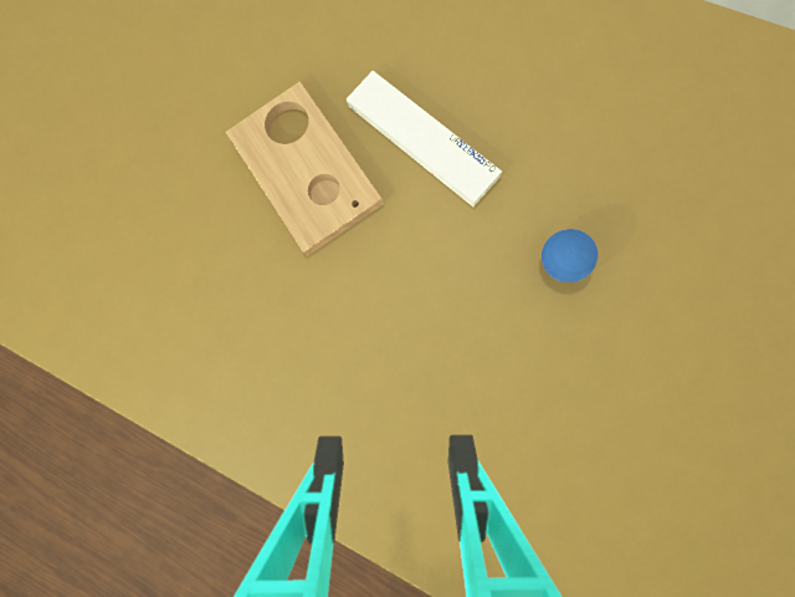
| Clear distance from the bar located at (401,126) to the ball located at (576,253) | 6cm |
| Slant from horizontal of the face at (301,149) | 0 degrees |
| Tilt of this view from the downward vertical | 10 degrees |
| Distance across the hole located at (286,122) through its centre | 4cm |
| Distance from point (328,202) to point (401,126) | 9cm |
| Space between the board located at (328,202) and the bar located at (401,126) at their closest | 2cm |
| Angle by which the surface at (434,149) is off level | 0 degrees |
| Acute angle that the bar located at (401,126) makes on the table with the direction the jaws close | 43 degrees |
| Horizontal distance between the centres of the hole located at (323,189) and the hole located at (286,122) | 7cm |
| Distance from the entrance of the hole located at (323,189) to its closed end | 1cm |
